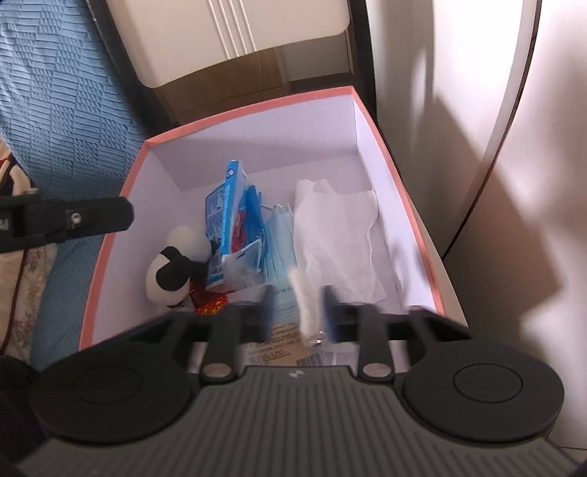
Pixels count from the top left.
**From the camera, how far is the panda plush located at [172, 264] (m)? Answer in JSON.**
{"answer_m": 0.247}

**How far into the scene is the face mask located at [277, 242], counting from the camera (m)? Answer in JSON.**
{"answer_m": 0.297}

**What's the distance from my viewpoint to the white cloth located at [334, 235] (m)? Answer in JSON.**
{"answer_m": 0.302}

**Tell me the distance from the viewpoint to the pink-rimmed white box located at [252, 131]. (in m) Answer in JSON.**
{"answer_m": 0.351}

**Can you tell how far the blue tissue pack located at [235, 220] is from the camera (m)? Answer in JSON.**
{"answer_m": 0.280}

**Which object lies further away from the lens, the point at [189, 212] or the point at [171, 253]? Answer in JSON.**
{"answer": "point at [189, 212]"}

